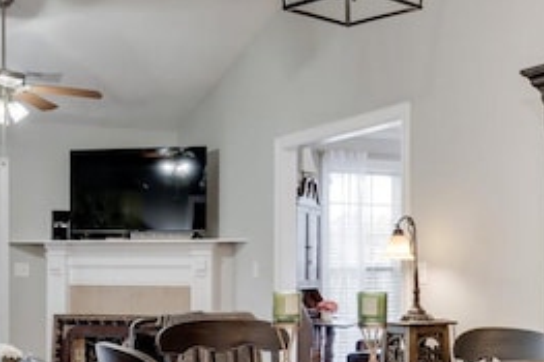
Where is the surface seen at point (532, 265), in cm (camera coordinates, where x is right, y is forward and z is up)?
(116, 403, -38)

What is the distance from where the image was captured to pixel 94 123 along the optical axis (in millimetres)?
8083

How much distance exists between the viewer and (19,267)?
306 inches

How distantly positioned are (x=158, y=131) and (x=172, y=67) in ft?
4.52

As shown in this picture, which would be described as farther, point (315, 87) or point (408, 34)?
point (315, 87)

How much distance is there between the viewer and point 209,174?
746 cm

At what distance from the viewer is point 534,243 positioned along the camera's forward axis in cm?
402

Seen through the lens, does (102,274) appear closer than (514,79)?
No

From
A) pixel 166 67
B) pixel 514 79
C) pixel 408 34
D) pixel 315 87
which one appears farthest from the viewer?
pixel 166 67

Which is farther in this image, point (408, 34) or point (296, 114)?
point (296, 114)

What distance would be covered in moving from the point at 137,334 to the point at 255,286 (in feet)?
9.57

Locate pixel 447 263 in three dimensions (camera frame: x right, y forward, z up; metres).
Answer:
(0.89, 4.58, -0.42)

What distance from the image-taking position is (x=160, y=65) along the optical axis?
22.8 ft

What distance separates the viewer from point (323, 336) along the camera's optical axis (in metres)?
7.60

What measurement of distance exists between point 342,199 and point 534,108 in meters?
4.40

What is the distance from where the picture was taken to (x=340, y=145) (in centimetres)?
831

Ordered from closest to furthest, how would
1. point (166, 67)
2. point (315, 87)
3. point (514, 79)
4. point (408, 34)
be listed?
point (514, 79)
point (408, 34)
point (315, 87)
point (166, 67)

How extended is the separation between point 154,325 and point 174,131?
4.56 metres

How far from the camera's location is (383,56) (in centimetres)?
518

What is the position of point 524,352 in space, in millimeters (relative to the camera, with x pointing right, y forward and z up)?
(755, 2676, -513)

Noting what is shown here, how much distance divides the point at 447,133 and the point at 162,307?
11.3 ft

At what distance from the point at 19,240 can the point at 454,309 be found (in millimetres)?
4383

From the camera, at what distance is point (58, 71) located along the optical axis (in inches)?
274
